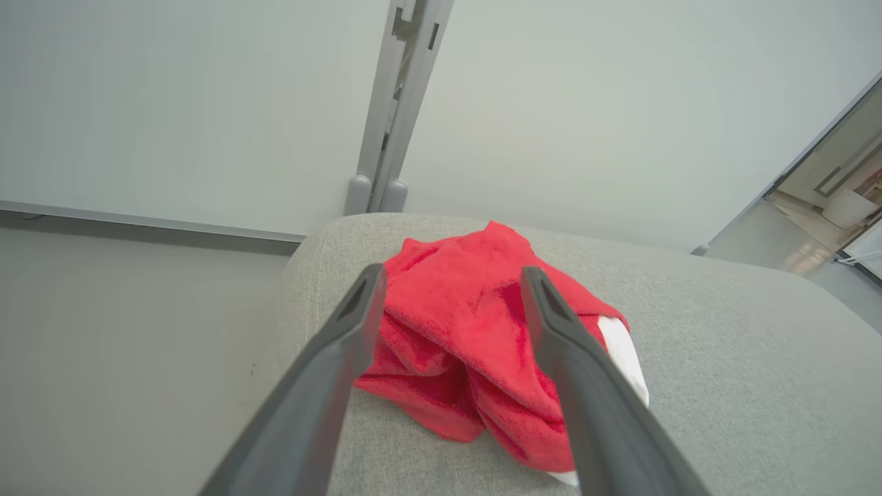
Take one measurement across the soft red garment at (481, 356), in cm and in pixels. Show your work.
Physical span ≈ 12.8 cm
Edges: (454, 438), (523, 238)
Span in the image = √((523 − 454)² + (438 − 238)²) = 212 px
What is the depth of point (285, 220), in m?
0.66
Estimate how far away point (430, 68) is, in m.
0.53
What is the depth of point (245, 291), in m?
0.62
